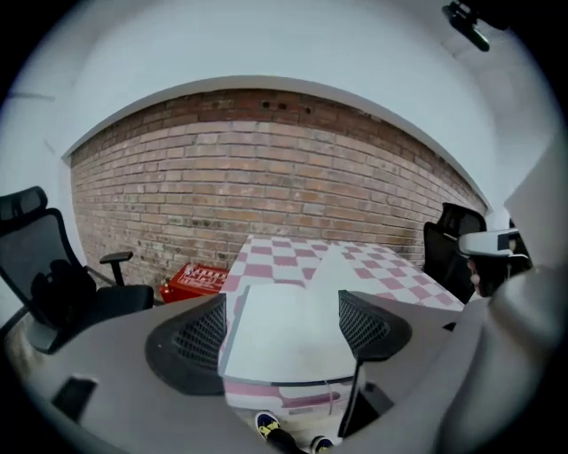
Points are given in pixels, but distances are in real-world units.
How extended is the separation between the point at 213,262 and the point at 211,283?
13.8 centimetres

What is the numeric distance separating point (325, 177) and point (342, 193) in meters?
0.118

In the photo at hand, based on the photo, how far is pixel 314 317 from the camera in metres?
0.250

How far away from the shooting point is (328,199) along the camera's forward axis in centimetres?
63.2

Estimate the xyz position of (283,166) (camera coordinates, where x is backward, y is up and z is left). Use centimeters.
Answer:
(-57.6, 28.5, -0.4)

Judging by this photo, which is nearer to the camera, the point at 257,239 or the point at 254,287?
the point at 254,287

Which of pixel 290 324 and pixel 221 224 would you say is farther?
pixel 221 224

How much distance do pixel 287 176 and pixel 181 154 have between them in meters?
0.548

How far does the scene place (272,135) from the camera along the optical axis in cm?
53.1

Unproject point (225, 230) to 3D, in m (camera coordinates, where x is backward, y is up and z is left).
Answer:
(-0.651, -0.006, 0.289)

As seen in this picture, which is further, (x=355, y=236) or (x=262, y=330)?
(x=355, y=236)

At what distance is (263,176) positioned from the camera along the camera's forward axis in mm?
587

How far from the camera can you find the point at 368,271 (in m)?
0.435

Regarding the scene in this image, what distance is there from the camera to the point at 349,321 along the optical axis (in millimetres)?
72

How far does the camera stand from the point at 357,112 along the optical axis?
1.620 ft

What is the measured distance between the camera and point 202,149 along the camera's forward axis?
530mm

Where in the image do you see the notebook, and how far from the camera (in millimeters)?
(289, 329), 221 millimeters

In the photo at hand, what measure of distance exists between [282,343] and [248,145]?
0.692 metres
